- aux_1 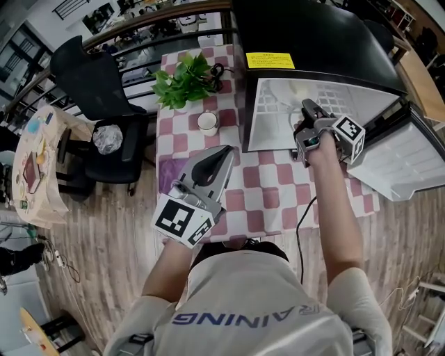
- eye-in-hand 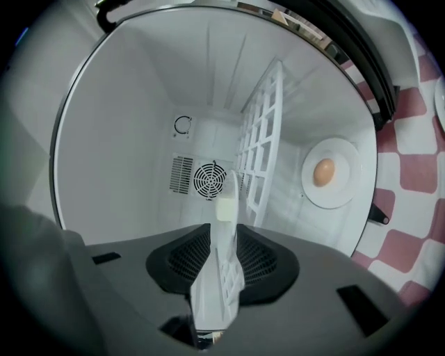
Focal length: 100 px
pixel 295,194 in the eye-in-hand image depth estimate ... 27.3 cm
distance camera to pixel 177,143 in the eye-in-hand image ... 23.1 cm
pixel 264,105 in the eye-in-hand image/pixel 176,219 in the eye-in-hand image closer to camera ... pixel 264,105 in the eye-in-hand image
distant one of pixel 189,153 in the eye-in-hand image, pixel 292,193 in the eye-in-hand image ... pixel 292,193 in the eye-in-hand image
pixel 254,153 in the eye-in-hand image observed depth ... 14.1 cm
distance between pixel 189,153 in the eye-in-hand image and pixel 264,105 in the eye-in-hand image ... 18.5 cm
